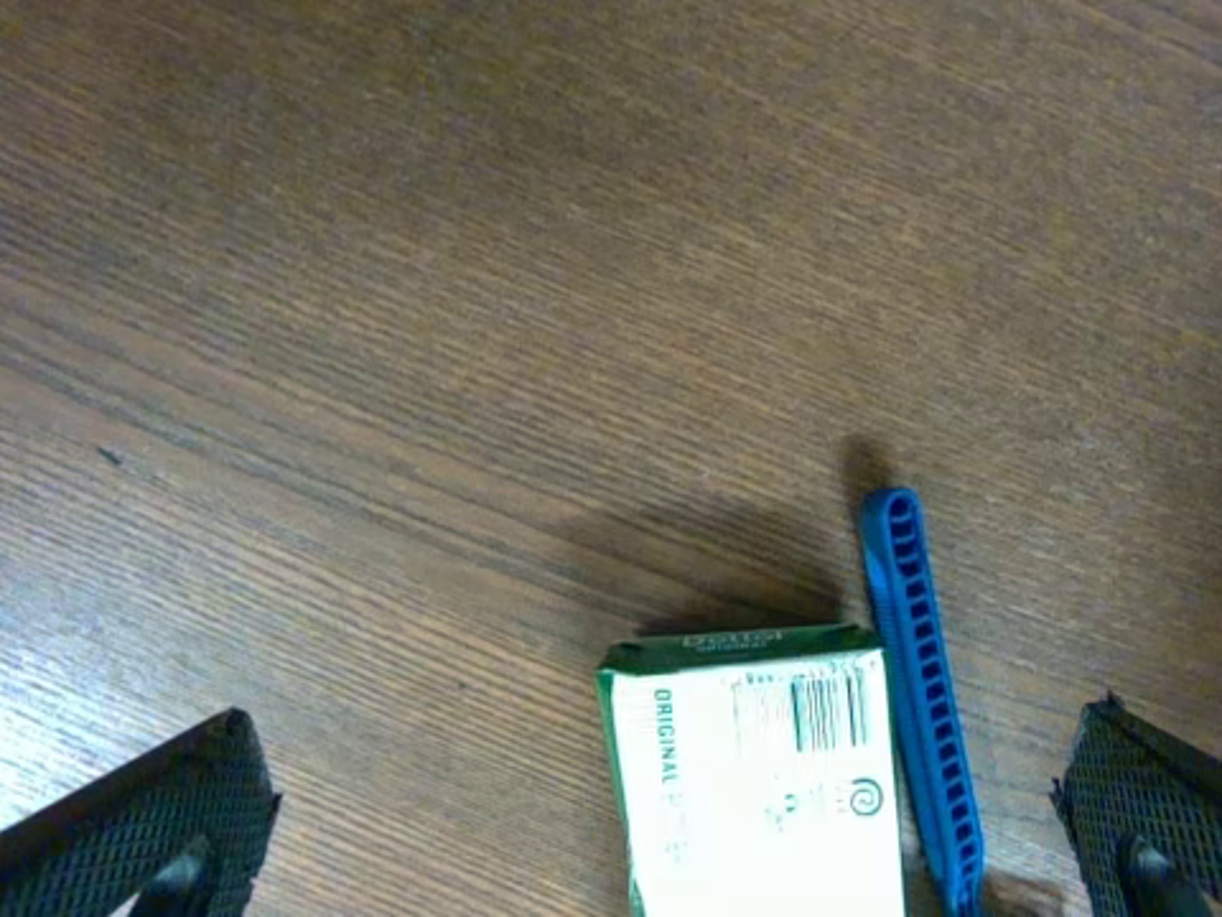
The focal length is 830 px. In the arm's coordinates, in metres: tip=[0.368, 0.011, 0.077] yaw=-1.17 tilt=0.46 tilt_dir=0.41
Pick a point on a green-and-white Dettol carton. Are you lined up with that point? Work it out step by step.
Green-and-white Dettol carton: pixel (749, 737)
Where the gripper would land: (671, 613)
Gap right in the image ≈ 0.015 m
Gap up in the image ≈ -0.017 m
Image right, in the arm's axes = (cos(yaw), sin(yaw)) = (cos(-1.17), sin(-1.17)) = (0.390, -0.921)
Image up, in the arm's axes = (-sin(yaw), cos(yaw)) = (0.921, 0.390)
Move = gap right * image right + gap up * image up = 0.015 * (0.390, -0.921) + (-0.017) * (0.921, 0.390) = (-0.010, -0.020) m
Target = tip + move = (0.368, 0.011) + (-0.010, -0.020) = (0.358, -0.009) m
Length of the move = sqrt((-0.010)^2 + (-0.020)^2) = 0.022 m
Lined up (within 0.02 m)? 0.022 >= 0.02, so no
